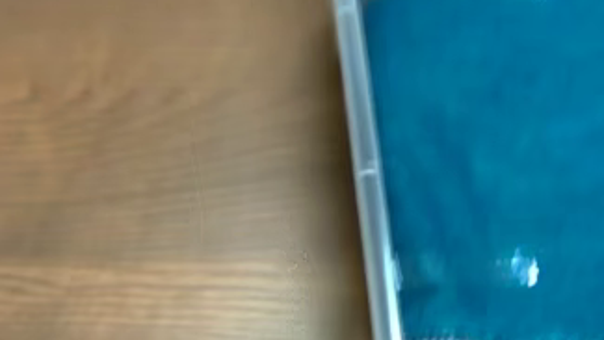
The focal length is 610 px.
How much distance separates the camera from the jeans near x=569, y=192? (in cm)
26.5cm, roughly.

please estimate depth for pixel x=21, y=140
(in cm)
About 38.9cm from the camera.

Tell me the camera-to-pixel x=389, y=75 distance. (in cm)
27.3cm, roughly.

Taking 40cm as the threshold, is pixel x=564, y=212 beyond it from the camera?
No.

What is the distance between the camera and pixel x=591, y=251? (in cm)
Around 25.4cm.

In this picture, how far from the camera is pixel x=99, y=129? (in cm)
The camera is 39.4cm from pixel x=99, y=129.

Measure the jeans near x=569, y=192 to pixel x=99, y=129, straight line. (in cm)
About 28.4cm apart.

